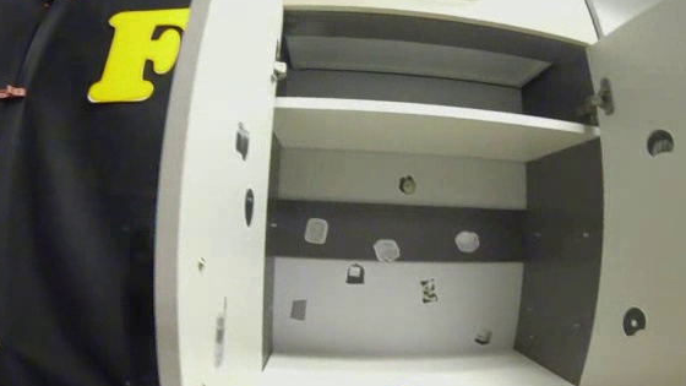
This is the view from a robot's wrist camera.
**Relative to the camera, is pixel column 625, row 117 nearer than pixel column 170, row 23? (yes/no)**
yes

**Give the depth of pixel column 1, row 338 relative to the camera.**
roughly 32.1 cm

**What's the spatial distance between pixel column 1, row 338 and pixel column 290, row 112?**
roughly 48.2 cm

**distance camera pixel column 446, row 185**
roughly 36.1 cm

**Guess how far pixel column 290, row 112 is from the lens.**
roughly 25.2 cm

**distance from pixel column 494, row 130 to pixel column 446, row 185?**
roughly 10.8 cm

